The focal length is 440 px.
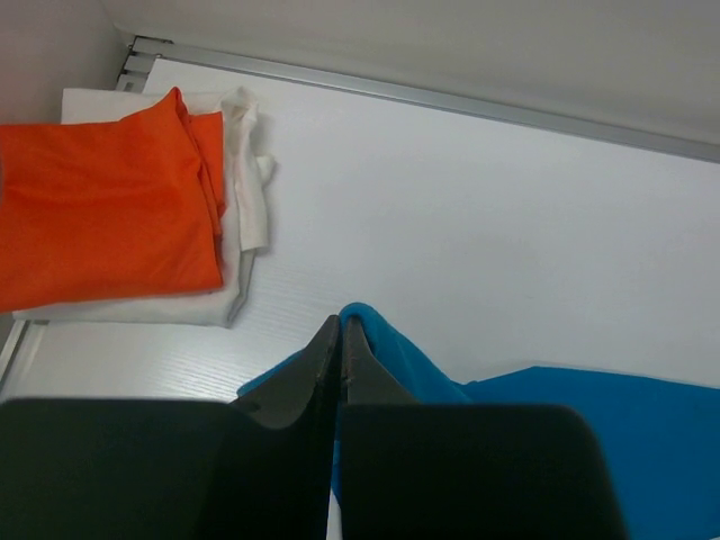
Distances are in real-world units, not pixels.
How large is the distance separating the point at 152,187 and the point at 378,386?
0.40 metres

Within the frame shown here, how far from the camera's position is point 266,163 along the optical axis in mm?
469

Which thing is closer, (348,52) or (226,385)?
(226,385)

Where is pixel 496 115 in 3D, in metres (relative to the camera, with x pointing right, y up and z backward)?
(0.165, 0.192, -0.531)

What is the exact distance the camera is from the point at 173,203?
40.0cm

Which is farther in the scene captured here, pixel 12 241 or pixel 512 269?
pixel 512 269

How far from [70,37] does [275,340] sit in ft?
1.29

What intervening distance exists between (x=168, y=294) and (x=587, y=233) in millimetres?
439

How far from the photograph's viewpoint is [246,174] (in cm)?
44.1

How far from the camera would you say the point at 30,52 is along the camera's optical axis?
1.384 ft

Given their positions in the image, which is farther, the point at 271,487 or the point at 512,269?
the point at 512,269

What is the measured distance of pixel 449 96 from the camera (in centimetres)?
53.5

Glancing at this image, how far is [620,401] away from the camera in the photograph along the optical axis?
429 mm

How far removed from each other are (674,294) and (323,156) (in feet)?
1.35

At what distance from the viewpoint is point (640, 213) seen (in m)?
0.50

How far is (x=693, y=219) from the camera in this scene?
50.0cm

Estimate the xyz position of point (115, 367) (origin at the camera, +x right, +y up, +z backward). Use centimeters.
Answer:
(-23.2, -8.8, -41.6)

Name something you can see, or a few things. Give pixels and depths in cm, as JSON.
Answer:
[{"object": "folded white cloth", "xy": [245, 169], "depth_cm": 44.1}, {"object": "orange t-shirt", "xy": [101, 214], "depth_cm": 39.7}]
